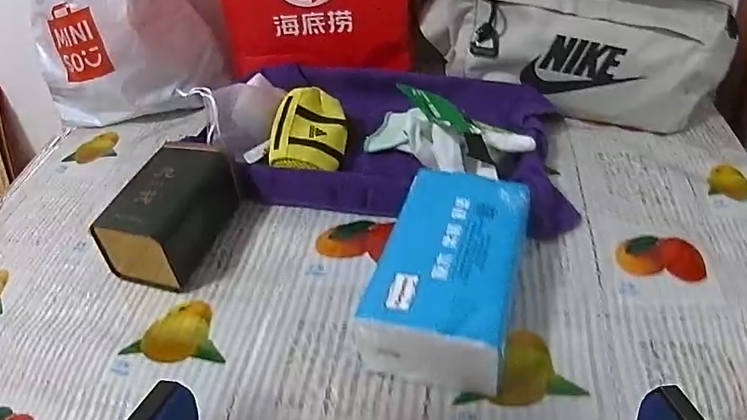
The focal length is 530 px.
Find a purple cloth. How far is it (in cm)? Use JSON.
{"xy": [323, 186], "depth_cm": 44.3}
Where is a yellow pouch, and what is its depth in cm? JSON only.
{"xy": [310, 139], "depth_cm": 47.3}
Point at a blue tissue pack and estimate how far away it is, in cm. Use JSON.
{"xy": [447, 267], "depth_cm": 32.4}
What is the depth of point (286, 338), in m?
0.357
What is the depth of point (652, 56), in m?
0.511
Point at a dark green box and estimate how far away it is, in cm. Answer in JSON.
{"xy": [170, 216], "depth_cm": 36.7}
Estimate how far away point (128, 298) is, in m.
0.384
